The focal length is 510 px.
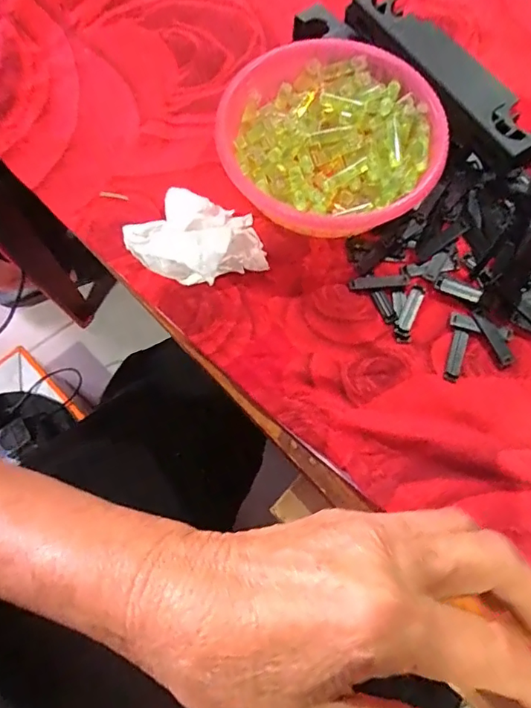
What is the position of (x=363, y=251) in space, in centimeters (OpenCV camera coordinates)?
(7.7, -8.0, 40.3)

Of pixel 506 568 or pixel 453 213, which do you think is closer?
pixel 506 568

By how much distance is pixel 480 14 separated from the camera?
0.491 m

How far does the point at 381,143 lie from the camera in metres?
0.399

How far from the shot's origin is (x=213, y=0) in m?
0.486

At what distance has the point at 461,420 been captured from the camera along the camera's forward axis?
0.359 meters

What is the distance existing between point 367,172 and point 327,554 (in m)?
0.309

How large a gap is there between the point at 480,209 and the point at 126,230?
27.1 cm

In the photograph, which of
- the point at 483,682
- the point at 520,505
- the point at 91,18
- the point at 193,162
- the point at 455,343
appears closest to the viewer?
the point at 483,682

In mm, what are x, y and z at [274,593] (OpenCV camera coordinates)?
(3, 81, 175)

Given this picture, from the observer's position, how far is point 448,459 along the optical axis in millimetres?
351

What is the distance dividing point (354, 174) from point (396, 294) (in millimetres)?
98

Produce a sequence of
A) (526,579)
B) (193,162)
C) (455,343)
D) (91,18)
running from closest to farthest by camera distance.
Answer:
(526,579), (455,343), (193,162), (91,18)

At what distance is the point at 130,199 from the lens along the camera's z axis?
41.3 cm

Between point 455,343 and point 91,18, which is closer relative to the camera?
point 455,343

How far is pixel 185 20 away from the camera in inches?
18.64

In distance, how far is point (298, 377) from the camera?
368mm

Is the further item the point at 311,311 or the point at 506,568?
the point at 311,311

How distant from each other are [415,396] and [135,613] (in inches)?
9.71

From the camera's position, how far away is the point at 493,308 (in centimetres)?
38.5

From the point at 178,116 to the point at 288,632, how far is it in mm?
418

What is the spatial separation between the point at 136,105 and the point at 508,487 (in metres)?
0.419

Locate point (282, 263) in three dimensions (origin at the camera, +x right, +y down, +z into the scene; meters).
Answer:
(0.014, -0.070, 0.398)
